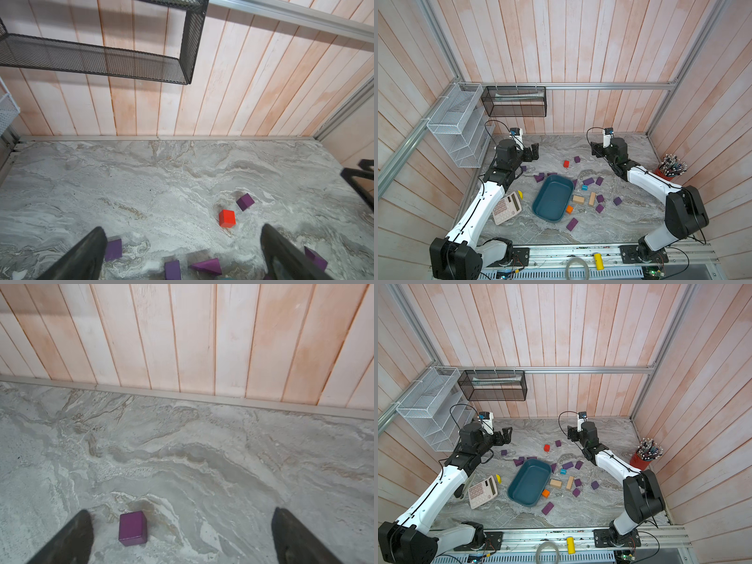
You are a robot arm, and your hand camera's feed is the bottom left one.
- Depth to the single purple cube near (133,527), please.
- Approximately 28.0 cm.
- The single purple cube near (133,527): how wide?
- I'd put it at 3.6 cm.
